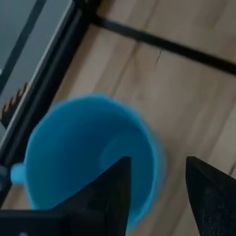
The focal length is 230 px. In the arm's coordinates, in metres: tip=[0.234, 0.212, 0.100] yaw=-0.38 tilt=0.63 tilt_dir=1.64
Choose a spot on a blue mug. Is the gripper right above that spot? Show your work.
Blue mug: pixel (87, 158)
Spot straight below the gripper: (187, 172)
Error right in the image ≈ -0.074 m
Error up in the image ≈ 0.011 m
Image right, in the arm's axes = (cos(yaw), sin(yaw)) = (cos(-0.38), sin(-0.38)) = (0.929, -0.371)
Image up, in the arm's axes = (-sin(yaw), cos(yaw)) = (0.371, 0.929)
Move = error right · image right + error up · image up = -0.074 · (0.929, -0.371) + 0.011 · (0.371, 0.929) = (-0.065, 0.038) m
Target = tip + move = (0.234, 0.212) + (-0.065, 0.038) = (0.169, 0.250) m
Distance to move = √((-0.065)² + 0.038²) = 0.075 m
Lined up (within 0.02 m)? 0.075 ≥ 0.02, so no
